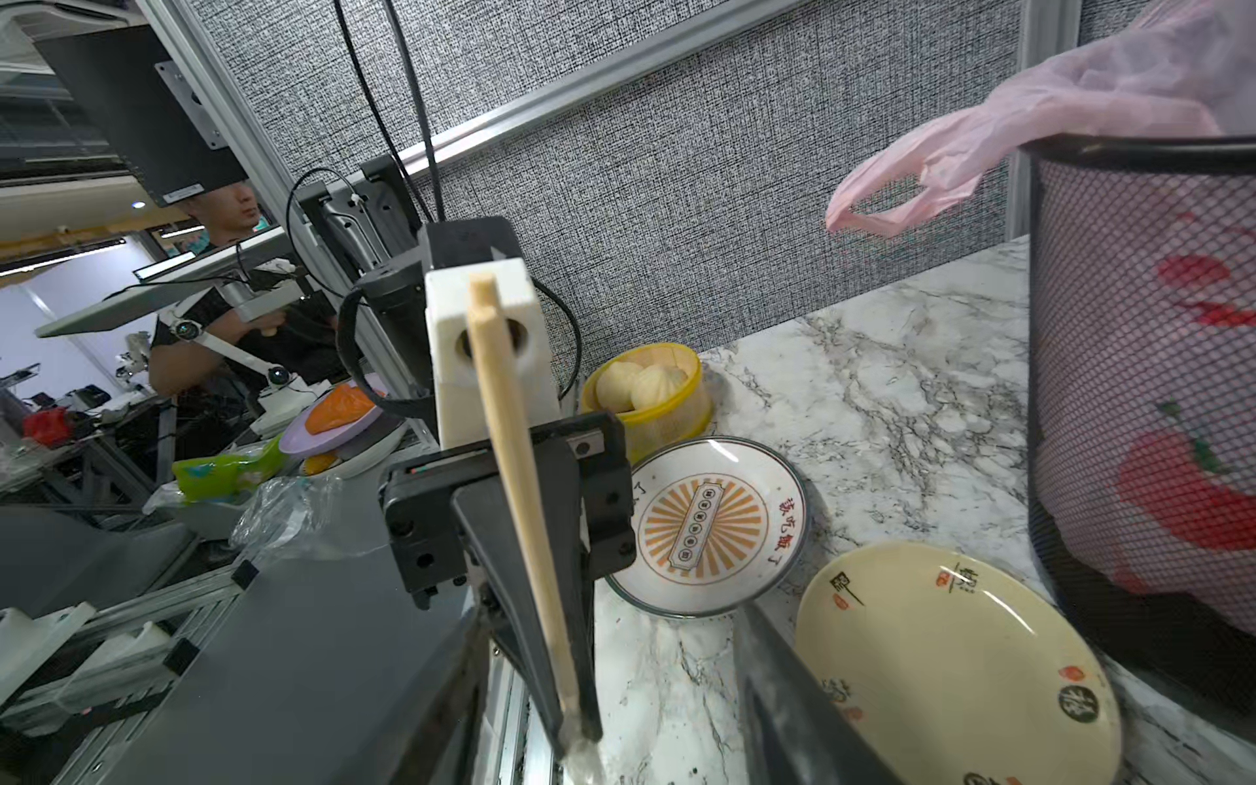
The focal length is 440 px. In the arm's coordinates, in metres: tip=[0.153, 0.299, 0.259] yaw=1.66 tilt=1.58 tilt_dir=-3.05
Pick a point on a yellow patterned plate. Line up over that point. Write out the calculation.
Yellow patterned plate: at (717, 492)
Going straight down, the gripper lands at: (615, 631)
Gap right in the picture ≈ 0.033 m
Gap up in the picture ≈ 0.296 m
Picture right, in the arm's axes = (cos(yaw), sin(yaw)) = (cos(1.66), sin(1.66)) = (-0.089, 0.996)
Picture up, in the arm's axes = (-sin(yaw), cos(yaw)) = (-0.996, -0.089)
Move = gap right × picture right + gap up × picture up = 0.033 × (-0.089, 0.996) + 0.296 × (-0.996, -0.089) = (-0.298, 0.007) m
Target = tip + move = (0.153, 0.299) + (-0.298, 0.007) = (-0.145, 0.306) m
Length of the move = √((-0.298)² + 0.007²) = 0.298 m
Lined up to begin with (within 0.02 m)? 0.298 ≥ 0.02, so no
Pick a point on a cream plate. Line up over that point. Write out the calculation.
Cream plate: at (952, 666)
Going straight down, the gripper lands at: (615, 631)
Gap right in the picture ≈ 0.140 m
Gap up in the picture ≈ 0.111 m (measured parallel to the ground, though from here the point appears below the landing spot)
Picture right, in the arm's axes = (cos(yaw), sin(yaw)) = (cos(1.66), sin(1.66)) = (-0.089, 0.996)
Picture up, in the arm's axes = (-sin(yaw), cos(yaw)) = (-0.996, -0.089)
Move = gap right × picture right + gap up × picture up = 0.140 × (-0.089, 0.996) + 0.111 × (-0.996, -0.089) = (-0.123, 0.130) m
Target = tip + move = (0.153, 0.299) + (-0.123, 0.130) = (0.030, 0.429) m
Length of the move = √((-0.123)² + 0.130²) = 0.179 m
Lined up to begin with (within 0.02 m)? 0.179 ≥ 0.02, so no
